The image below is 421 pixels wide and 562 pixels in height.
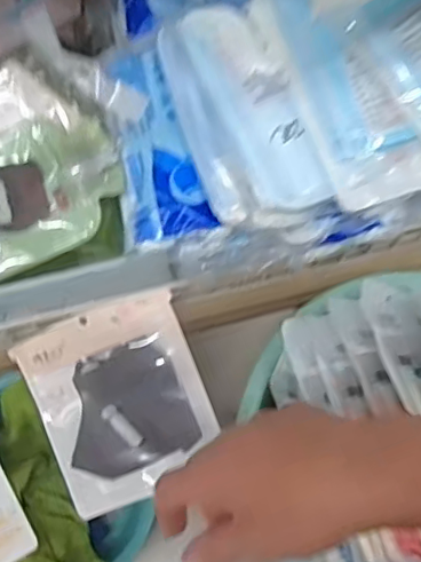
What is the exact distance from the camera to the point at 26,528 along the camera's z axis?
2.018 feet

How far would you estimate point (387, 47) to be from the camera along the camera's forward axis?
54.1cm

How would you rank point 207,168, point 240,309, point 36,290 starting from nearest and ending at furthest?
point 207,168 → point 36,290 → point 240,309

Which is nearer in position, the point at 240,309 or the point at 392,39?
the point at 392,39

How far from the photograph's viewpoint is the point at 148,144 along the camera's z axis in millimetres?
575

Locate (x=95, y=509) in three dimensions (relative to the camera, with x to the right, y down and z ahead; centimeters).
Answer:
(-11.5, 22.9, 65.8)

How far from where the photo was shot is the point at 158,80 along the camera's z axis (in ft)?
1.897

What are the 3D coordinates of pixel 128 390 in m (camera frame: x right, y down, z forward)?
(-0.081, 0.109, 0.652)

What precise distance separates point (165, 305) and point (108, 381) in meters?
0.098

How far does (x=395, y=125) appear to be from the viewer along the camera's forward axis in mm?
536

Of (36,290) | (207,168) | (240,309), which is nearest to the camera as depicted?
(207,168)

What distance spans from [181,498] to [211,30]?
1.282 feet

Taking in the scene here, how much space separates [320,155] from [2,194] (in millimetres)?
272

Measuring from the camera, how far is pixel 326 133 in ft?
1.785

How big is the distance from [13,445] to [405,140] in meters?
0.488

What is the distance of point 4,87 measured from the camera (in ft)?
1.880

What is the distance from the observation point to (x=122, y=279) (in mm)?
614

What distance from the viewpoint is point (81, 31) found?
679 mm

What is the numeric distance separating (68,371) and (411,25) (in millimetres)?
444

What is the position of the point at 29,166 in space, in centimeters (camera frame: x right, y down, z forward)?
(-15.7, -9.9, 57.4)

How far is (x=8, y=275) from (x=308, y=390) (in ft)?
0.942

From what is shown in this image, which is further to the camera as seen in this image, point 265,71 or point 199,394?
point 199,394

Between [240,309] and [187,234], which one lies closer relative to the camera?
[187,234]
